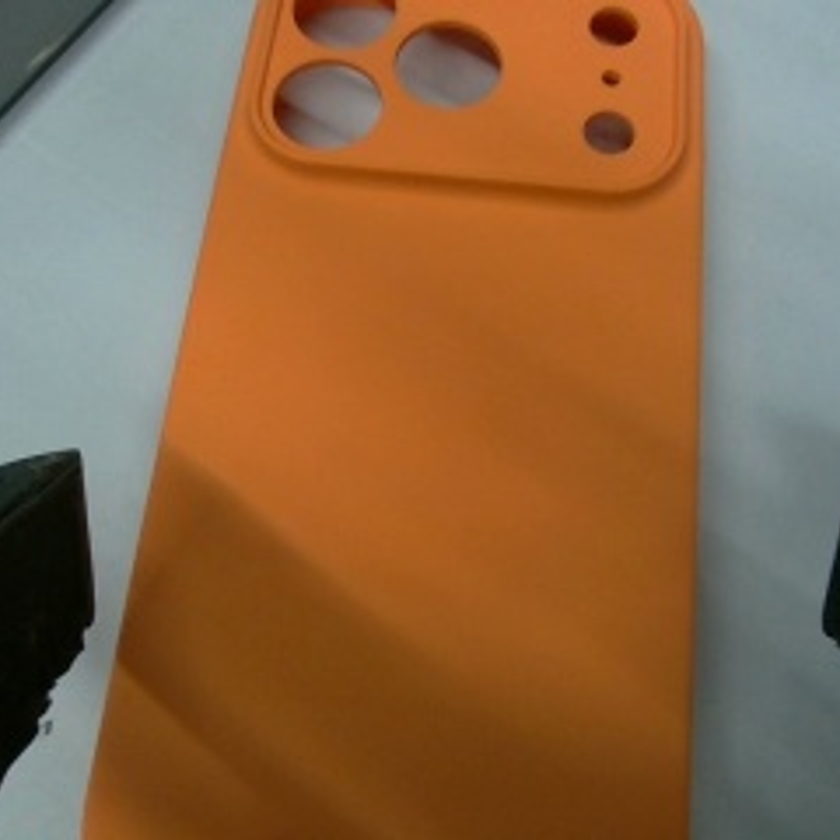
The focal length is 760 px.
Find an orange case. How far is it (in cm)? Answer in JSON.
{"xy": [404, 670], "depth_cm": 9.9}
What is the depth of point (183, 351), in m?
0.11
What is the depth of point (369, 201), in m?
0.12
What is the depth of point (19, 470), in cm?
7.7
